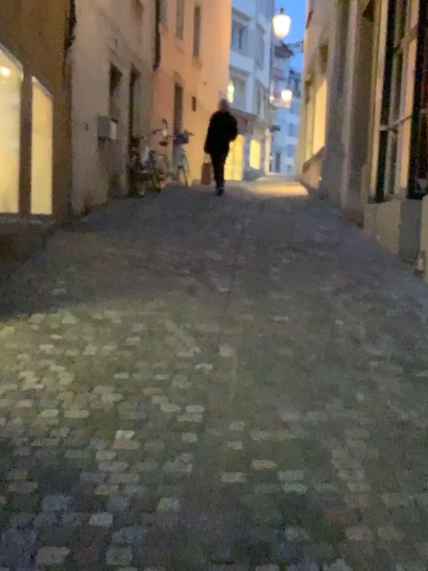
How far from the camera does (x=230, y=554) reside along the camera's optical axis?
2.20 meters

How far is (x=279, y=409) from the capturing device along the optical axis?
3355mm

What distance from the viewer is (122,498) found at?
2520 mm

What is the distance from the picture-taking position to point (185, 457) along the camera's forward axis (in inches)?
112

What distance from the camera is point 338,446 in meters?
2.95

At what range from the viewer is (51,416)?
3.21 m

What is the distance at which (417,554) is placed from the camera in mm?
2181

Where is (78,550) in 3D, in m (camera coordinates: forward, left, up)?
(2.22, 0.37, -0.73)

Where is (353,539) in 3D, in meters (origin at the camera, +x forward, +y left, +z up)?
(2.27, -0.40, -0.73)

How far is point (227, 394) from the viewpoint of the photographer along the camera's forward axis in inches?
139

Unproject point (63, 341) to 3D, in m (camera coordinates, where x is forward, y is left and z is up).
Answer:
(4.31, 0.80, -0.30)

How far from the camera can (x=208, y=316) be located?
4912mm
